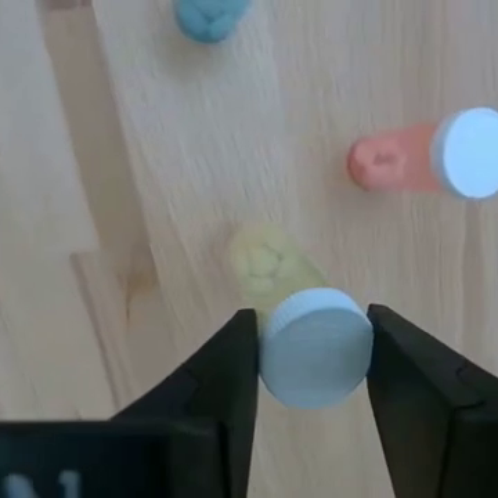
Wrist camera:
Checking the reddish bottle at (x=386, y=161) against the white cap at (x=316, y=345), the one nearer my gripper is the white cap.
